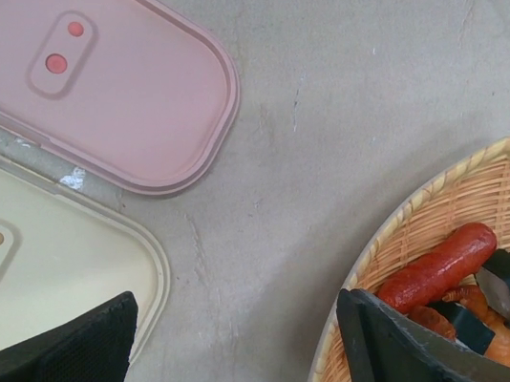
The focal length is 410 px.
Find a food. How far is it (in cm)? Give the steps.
Pixel: (434, 274)
Edge pixels: (428, 253), (452, 287)
Size in the image = sqrt((452 - 428)^2 + (287 - 253)^2) = 42 px
Actual size: about 2.6 cm
Depth = focal length * actual size / size in the image = 410 * 2.6 / 42 = 25.4 cm
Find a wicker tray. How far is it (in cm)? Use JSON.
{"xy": [481, 191], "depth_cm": 27.5}
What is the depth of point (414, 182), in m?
0.287
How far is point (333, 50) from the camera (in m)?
0.262
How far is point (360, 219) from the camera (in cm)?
27.8
